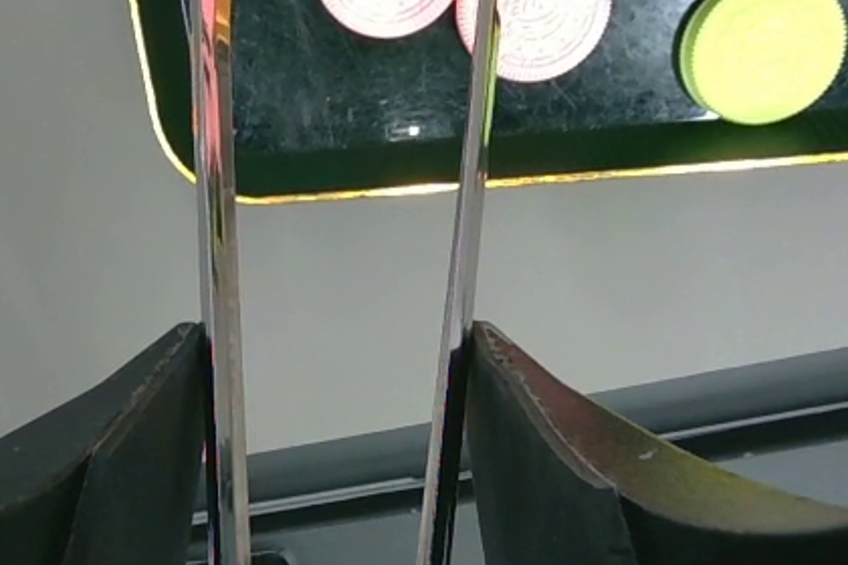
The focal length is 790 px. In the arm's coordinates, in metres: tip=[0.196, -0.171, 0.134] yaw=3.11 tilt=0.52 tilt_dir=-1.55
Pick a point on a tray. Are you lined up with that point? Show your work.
Tray: at (344, 116)
Where the gripper would land: (348, 185)
Offset right in the image ≈ -0.002 m
Offset up in the image ≈ 0.019 m
Image right, in the arm's axes = (cos(yaw), sin(yaw)) = (cos(3.11), sin(3.11)) = (-1.000, 0.032)
Image up, in the arm's axes = (-sin(yaw), cos(yaw)) = (-0.032, -1.000)
Move = offset right × image right + offset up × image up = -0.002 × (-1.000, 0.032) + 0.019 × (-0.032, -1.000) = (0.001, -0.019) m
Goal = tip + move = (0.196, -0.171) + (0.001, -0.019) = (0.197, -0.190) m
Length of the move = √(0.001² + (-0.019)²) = 0.019 m
Lined up (within 0.02 m)? 0.019 < 0.02, so yes
